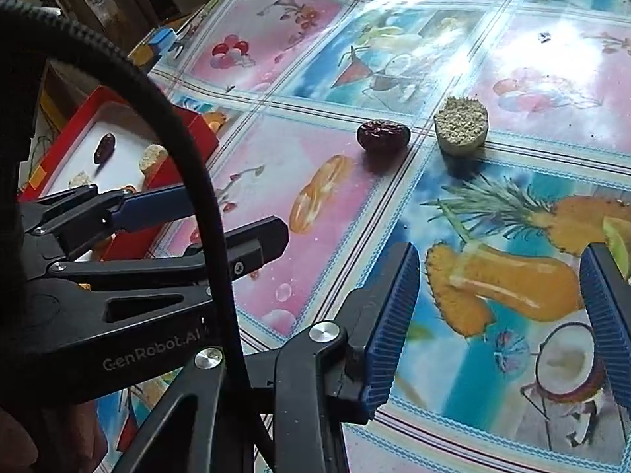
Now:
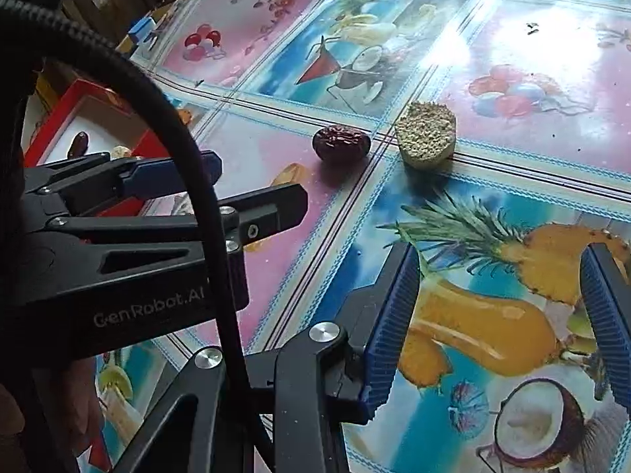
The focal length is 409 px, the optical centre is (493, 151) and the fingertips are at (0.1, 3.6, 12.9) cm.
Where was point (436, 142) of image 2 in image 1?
[471, 130]
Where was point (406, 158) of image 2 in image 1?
[443, 146]
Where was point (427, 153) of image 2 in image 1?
[464, 139]
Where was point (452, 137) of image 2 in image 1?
[485, 126]
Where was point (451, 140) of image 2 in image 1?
[484, 129]
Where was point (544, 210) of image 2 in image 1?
[566, 185]
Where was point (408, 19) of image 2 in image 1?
[431, 31]
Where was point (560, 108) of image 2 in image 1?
[574, 103]
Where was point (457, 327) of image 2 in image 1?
[497, 283]
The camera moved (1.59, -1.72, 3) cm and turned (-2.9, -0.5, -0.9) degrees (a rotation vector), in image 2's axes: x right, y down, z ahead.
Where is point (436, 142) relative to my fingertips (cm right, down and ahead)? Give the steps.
Same point in image 1: (471, 130)
Lens distortion: small
Corrected for the turn = (471, 130) rotated by (2.9, 0.5, 0.9) degrees = (475, 109)
Parallax in x = 475 - 436 = 39 px
Pixels from centre = 475 - 493 = -18 px
Depth = (focal length · move right - pixels from centre · move ahead) / parallax = (409 · 1.59 - (-18) · 3) / 39 = (650.31 - (-54)) / 39 = 704.31 / 39 = 18.1 cm
Right of the camera = (x - centre x) · depth / focal length = (436 - 493) · 18.1 / 409 = -2.5 cm
Down from the camera = (y - centre y) · depth / focal length = (142 - 151) · 18.1 / 409 = -0.4 cm
From the fingertips = (right, down, depth) - fingertips = (-2.5, -0.4, 18.1) - (0.1, 3.6, 12.9) = (-2.6, -4.0, 5.2) cm
Between the fingers? no
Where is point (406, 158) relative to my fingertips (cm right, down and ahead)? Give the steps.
Same point in image 1: (443, 146)
Lens distortion: small
Corrected for the turn = (443, 146) rotated by (2.9, 0.5, 0.9) degrees = (447, 125)
Parallax in x = 447 - 406 = 41 px
Pixels from centre = 447 - 493 = -46 px
Depth = (focal length · move right - pixels from centre · move ahead) / parallax = (409 · 1.59 - (-46) · 3) / 41 = (650.31 - (-138)) / 41 = 788.31 / 41 = 19.2 cm
Right of the camera = (x - centre x) · depth / focal length = (406 - 493) · 19.2 / 409 = -4.1 cm
Down from the camera = (y - centre y) · depth / focal length = (158 - 151) · 19.2 / 409 = 0.3 cm
From the fingertips = (right, down, depth) - fingertips = (-4.1, 0.3, 19.2) - (0.1, 3.6, 12.9) = (-4.2, -3.3, 6.3) cm
Between the fingers? no
